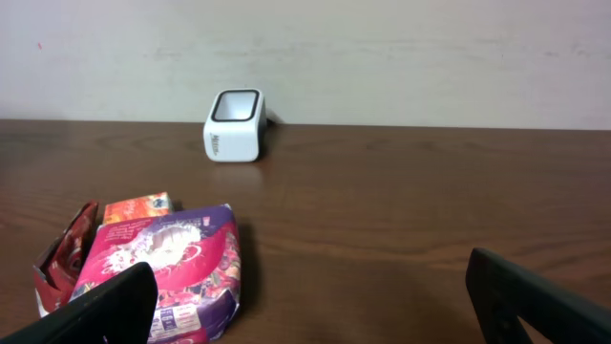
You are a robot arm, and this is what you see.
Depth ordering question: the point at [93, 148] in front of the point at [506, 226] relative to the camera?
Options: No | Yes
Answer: No
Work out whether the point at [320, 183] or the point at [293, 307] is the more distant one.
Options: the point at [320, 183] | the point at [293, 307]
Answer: the point at [320, 183]
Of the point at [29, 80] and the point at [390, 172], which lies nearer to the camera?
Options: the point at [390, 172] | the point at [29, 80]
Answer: the point at [390, 172]
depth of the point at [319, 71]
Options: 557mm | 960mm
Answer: 557mm
